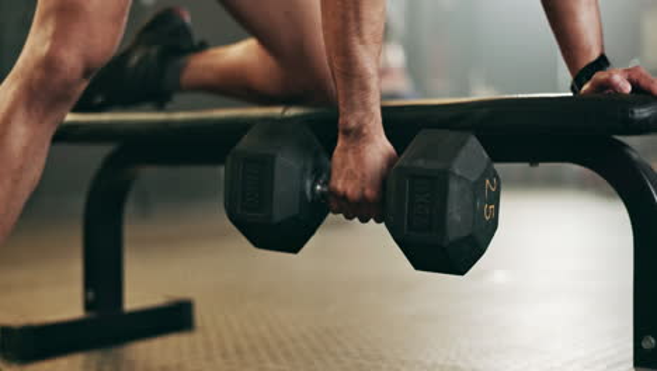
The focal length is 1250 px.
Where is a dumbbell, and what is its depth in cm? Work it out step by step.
Position in the image: (413, 196)
Edges: (225, 179), (497, 207)
Size in pixels = √((497 - 225)² + (207 - 179)²) = 273 px
Real size ≈ 34.0 cm
Distance from the camera = focal length × real size / size in pixels = 1250 × 34.0 / 273 = 155.7 cm
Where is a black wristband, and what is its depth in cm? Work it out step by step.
Position in the image: (588, 73)
Edges: (570, 90), (605, 58)
Size in pixels = √((605 - 570)² + (90 - 58)²) = 47 px
Real size ≈ 6.7 cm
Distance from the camera = focal length × real size / size in pixels = 1250 × 6.7 / 47 = 178.2 cm
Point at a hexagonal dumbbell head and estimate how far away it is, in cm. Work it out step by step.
Position in the image: (442, 201)
Edges: (441, 271), (445, 131)
Size in pixels = √((445 - 441)² + (271 - 131)²) = 140 px
Real size ≈ 17.1 cm
Distance from the camera = focal length × real size / size in pixels = 1250 × 17.1 / 140 = 152.7 cm
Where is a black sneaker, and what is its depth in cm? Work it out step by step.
Position in the image: (145, 65)
Edges: (76, 111), (190, 25)
Size in pixels = √((190 - 76)² + (111 - 25)²) = 143 px
Real size ≈ 24.3 cm
Distance from the camera = focal length × real size / size in pixels = 1250 × 24.3 / 143 = 212.4 cm
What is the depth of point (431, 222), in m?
1.506
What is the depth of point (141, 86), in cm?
210.6
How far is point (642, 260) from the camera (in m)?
1.522
